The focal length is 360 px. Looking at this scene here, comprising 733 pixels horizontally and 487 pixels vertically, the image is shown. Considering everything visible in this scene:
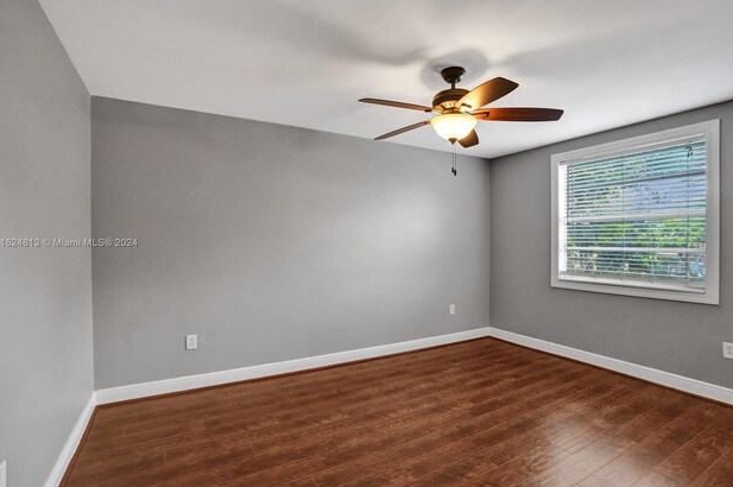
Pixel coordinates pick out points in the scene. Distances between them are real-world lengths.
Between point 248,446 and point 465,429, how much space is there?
1.42 metres

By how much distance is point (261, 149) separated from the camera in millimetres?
3391

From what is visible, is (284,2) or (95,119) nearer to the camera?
(284,2)

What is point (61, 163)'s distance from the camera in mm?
2018

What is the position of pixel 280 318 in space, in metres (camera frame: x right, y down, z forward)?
(-0.83, 0.73, 3.49)

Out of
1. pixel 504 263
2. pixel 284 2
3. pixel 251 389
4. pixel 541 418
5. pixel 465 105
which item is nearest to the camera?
pixel 284 2

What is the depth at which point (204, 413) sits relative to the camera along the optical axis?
2669mm

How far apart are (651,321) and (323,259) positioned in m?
3.15

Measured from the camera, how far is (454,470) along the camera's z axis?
1997 mm

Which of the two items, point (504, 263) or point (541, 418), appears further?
point (504, 263)

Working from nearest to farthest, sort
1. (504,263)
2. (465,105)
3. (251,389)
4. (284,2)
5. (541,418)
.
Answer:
(284,2) < (465,105) < (541,418) < (251,389) < (504,263)

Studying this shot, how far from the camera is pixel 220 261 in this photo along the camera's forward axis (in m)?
3.21

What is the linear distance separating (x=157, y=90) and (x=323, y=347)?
268 cm

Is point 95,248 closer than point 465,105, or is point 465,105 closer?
point 465,105

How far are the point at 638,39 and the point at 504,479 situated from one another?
2528mm

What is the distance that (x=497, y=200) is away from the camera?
192 inches

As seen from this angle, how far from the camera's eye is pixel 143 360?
2.92 meters

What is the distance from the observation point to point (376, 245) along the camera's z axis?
4.05 metres

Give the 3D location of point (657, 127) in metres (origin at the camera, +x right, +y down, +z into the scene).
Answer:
(2.65, -1.05, 3.28)

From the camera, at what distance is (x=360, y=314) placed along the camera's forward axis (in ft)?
12.9

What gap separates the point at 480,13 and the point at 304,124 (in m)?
2.05

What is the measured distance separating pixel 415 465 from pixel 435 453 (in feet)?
0.59

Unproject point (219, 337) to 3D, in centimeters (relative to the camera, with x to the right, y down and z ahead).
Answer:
(-132, 84, 321)
